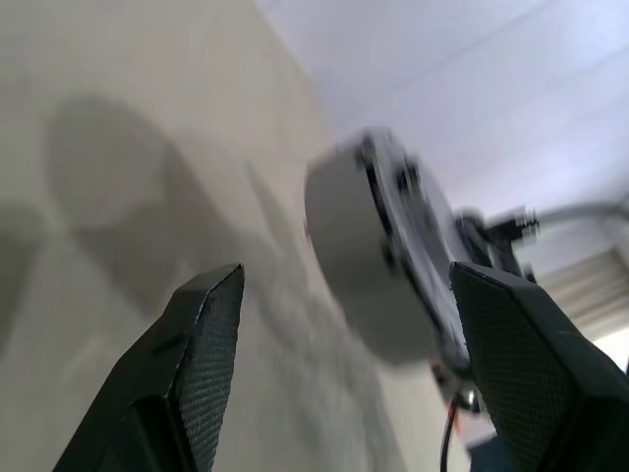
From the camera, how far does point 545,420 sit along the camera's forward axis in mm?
64

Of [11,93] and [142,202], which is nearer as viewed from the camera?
[11,93]

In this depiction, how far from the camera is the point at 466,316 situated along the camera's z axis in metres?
0.10

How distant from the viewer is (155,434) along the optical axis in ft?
0.19

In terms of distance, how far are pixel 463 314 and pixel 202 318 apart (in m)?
0.06

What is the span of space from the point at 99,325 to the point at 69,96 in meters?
0.10

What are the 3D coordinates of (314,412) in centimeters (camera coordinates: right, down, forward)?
(0.0, 10.3, 22.7)

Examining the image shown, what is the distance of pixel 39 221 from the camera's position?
0.12 metres

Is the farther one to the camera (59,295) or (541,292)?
(59,295)

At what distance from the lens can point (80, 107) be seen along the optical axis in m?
0.16

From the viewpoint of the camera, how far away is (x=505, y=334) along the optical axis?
7.6cm

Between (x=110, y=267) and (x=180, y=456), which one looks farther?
(x=110, y=267)

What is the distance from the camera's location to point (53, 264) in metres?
0.12

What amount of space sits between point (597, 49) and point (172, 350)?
1172mm

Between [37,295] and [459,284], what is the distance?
115 millimetres

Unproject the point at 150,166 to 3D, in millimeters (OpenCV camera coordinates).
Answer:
(-77, -34, 182)

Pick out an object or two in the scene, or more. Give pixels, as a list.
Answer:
- case (345, 226)

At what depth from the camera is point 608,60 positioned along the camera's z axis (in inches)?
36.18
